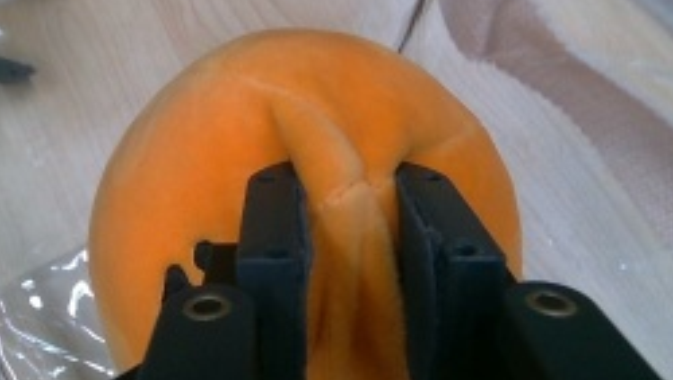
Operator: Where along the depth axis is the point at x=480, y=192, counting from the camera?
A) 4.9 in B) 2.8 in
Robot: A
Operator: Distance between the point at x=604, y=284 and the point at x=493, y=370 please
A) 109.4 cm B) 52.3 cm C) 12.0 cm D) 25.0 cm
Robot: D
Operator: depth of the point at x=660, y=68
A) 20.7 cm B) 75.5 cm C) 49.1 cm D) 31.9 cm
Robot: D
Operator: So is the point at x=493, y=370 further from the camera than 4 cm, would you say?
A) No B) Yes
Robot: B
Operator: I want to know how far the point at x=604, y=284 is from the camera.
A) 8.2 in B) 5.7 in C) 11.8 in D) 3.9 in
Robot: C
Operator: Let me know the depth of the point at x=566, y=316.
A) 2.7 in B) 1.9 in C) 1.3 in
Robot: A
